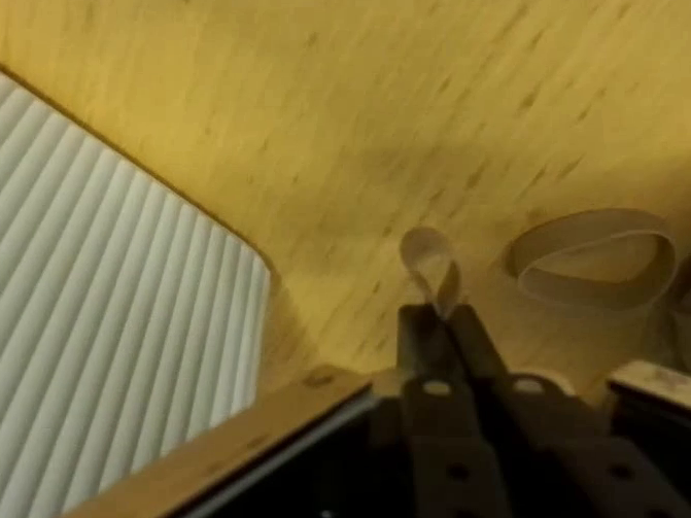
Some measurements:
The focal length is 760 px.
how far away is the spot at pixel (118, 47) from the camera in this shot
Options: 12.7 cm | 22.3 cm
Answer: 22.3 cm
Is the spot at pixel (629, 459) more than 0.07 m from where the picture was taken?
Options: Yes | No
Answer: Yes
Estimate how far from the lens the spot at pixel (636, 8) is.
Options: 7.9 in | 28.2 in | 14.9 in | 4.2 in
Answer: 7.9 in
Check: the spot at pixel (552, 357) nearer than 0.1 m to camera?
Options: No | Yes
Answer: No
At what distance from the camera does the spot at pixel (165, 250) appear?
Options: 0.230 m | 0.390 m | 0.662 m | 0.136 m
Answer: 0.230 m
